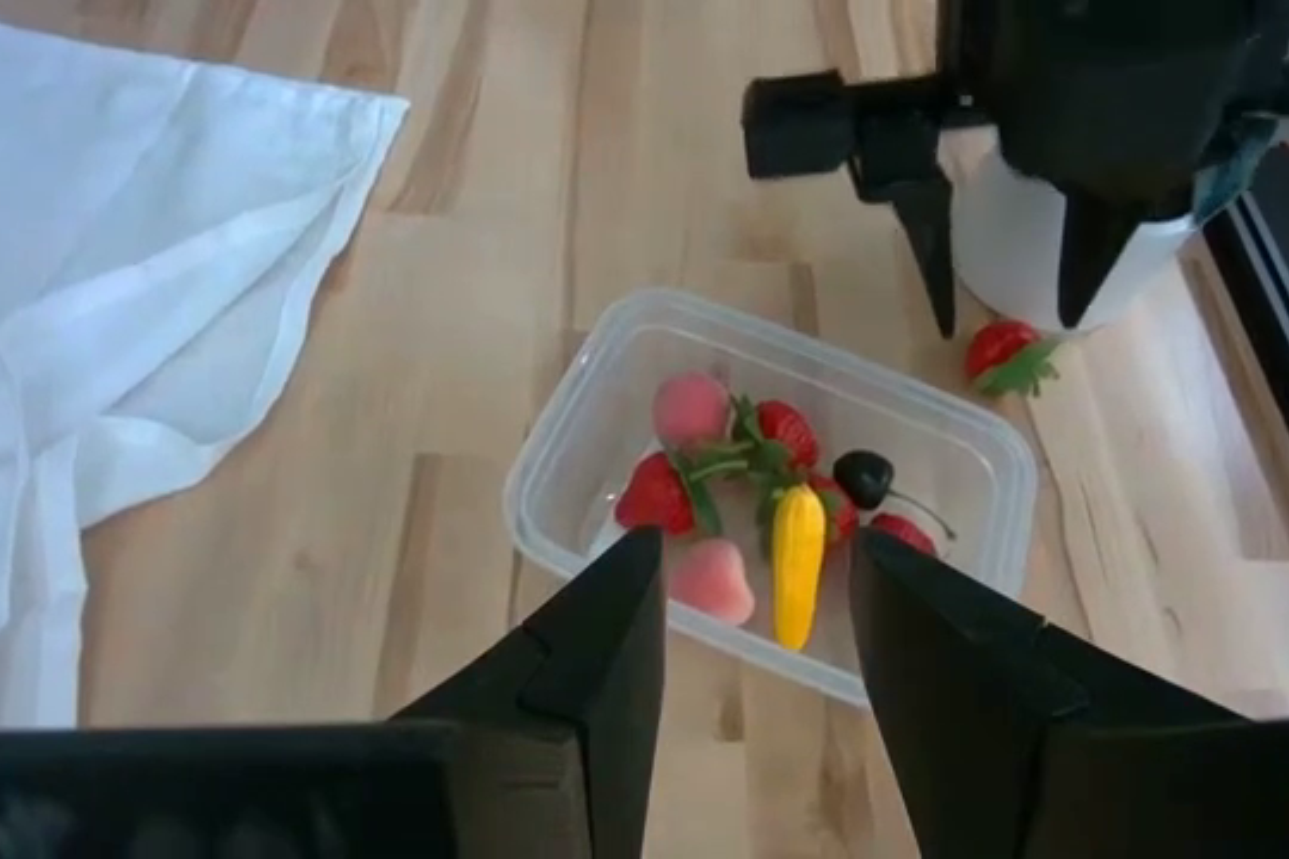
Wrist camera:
Prompt: For a 2 cm opening, is the strawberry located at 1006,349 narrow enough? Answer yes or no.
Response: no

Prompt: The produce located at 710,585 — depth?
Response: 28.6 cm

